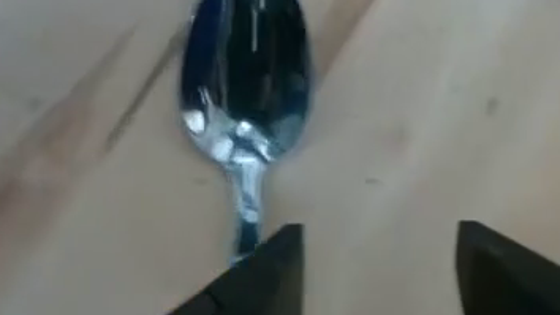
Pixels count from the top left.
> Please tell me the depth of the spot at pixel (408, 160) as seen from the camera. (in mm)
183mm.
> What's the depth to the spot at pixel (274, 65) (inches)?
5.6in.
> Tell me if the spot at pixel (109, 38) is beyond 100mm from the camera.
Yes.
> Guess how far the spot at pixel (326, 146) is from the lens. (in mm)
176mm.
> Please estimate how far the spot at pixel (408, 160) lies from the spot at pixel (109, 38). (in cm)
10.7cm.
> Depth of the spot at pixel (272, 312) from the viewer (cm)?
7.5cm.
